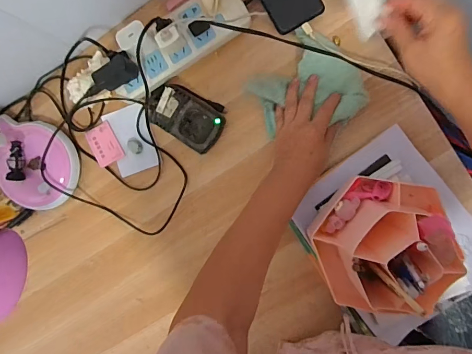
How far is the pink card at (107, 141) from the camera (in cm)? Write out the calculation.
Endpoints: (94, 127), (113, 162)
Actual size ≈ 6.5 cm
Size in pixels = √((113 - 94)² + (162 - 127)²) = 40 px
Focal length ≈ 360 px
Distance from the camera = focal length · actual size / size in pixels = 360 · 6.5 / 40 = 58.5 cm
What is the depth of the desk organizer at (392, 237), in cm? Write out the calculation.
Endpoints: (312, 245), (460, 245)
Actual size ≈ 18.5 cm
Size in pixels = 460 - 312 = 148 px
Distance from the camera = focal length · actual size / size in pixels = 360 · 18.5 / 148 = 45.0 cm
